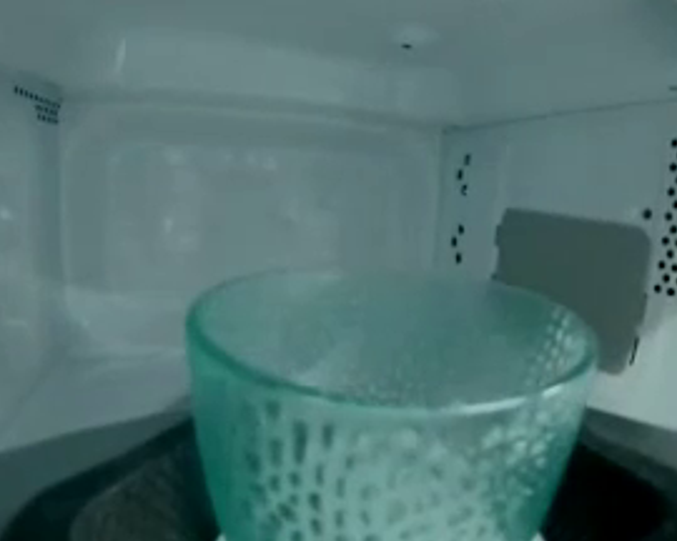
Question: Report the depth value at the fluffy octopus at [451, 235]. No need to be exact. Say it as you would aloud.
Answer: Not found

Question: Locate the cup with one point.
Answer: [392, 452]

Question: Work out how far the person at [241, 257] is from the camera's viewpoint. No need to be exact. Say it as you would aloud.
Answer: Not in the image

